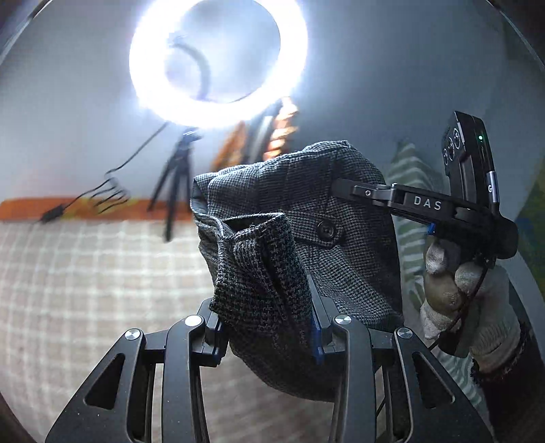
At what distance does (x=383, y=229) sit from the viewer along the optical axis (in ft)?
0.51

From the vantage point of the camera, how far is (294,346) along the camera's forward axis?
85 millimetres

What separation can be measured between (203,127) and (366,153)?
47.0 centimetres

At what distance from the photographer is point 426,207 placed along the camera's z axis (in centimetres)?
9.9

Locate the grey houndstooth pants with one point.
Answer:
[306,245]

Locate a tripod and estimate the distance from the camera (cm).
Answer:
[177,184], 33.5 cm

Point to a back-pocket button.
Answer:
[325, 229]

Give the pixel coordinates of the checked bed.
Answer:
(85, 279)

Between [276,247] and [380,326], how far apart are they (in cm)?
9.1

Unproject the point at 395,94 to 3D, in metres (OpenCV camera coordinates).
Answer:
(0.348, -0.360, 0.407)

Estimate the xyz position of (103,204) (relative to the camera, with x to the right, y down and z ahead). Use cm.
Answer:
(-34.8, -4.6, 34.0)

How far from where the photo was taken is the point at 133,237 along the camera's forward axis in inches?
12.69

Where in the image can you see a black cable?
[53, 213]

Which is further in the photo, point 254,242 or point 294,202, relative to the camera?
point 294,202

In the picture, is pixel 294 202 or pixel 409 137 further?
pixel 409 137

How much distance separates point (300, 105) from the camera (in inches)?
15.16

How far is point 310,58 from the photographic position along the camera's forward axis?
30.6 centimetres

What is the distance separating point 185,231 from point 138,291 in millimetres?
164

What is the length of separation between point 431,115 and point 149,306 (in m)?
0.94

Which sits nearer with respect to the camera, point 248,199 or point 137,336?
point 137,336

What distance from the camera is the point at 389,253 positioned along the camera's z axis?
5.85 inches

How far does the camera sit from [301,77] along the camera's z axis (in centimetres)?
33.5
